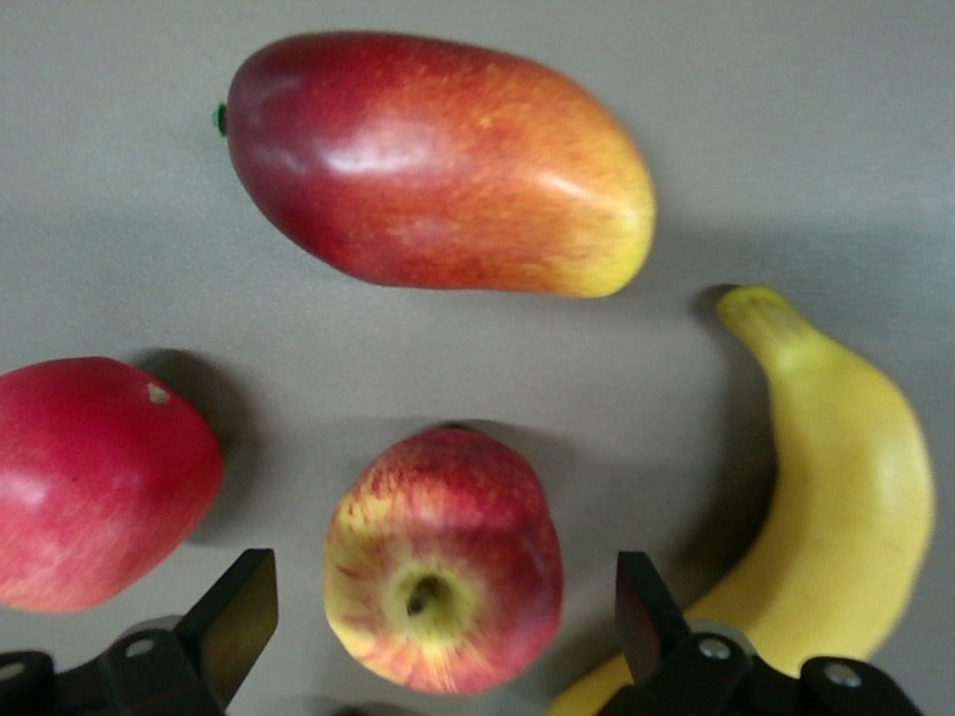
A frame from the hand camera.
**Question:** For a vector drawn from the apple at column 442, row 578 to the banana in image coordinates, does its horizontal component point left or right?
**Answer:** Right.

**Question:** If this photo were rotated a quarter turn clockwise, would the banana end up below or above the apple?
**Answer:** Below.

